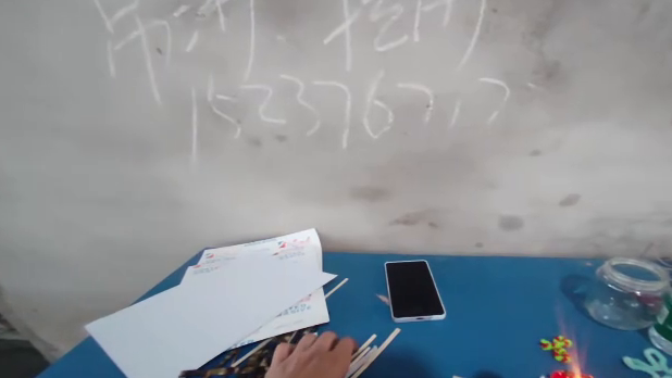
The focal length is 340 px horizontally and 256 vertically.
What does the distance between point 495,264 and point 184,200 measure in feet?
2.124

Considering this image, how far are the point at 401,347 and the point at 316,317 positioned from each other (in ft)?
0.411

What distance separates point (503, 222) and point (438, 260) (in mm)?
158

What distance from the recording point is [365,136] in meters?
0.586

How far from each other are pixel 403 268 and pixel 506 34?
1.678ft

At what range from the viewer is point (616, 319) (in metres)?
0.400

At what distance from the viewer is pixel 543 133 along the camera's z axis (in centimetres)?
50.3

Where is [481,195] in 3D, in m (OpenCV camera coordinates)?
(0.265, 0.015, 0.585)

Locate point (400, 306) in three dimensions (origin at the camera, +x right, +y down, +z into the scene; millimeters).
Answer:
(99, 235, 496)

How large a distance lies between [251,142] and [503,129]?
0.436 m

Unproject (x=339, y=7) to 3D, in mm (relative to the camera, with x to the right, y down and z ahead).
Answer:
(10, -336, 495)

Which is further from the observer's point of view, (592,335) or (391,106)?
(391,106)

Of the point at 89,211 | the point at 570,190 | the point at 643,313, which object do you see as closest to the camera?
the point at 643,313

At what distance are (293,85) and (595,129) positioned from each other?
49.2 centimetres

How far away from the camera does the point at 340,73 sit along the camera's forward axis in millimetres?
545

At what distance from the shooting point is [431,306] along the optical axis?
484 millimetres

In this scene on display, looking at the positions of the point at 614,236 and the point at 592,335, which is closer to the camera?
the point at 592,335

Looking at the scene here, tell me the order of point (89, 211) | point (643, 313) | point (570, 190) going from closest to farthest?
point (643, 313) → point (570, 190) → point (89, 211)

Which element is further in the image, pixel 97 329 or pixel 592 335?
pixel 97 329

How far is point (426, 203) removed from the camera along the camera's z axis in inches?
24.59

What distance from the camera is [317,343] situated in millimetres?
383

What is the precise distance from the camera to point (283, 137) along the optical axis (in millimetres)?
628

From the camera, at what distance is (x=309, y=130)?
0.605 m
